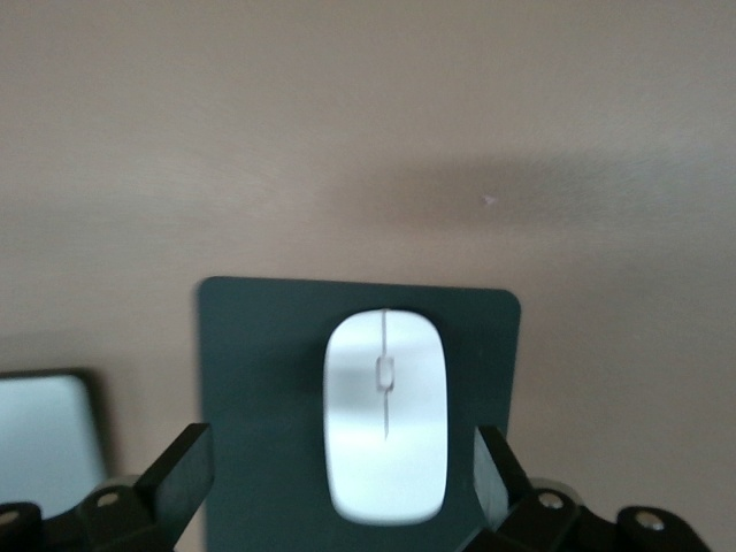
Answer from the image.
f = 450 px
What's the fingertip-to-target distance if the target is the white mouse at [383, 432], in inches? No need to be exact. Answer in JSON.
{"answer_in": 2}
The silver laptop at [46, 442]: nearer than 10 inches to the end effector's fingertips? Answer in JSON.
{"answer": true}
